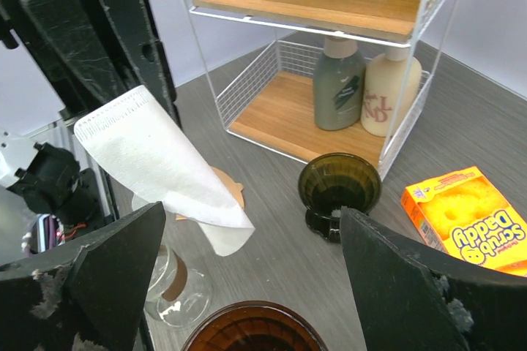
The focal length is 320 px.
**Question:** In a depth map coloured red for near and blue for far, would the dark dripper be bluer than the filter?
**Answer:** yes

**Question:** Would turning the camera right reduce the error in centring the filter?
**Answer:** no

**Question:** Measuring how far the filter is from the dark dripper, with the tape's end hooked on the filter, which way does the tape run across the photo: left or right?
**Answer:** right

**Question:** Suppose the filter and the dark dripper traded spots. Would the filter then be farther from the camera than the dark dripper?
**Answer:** yes

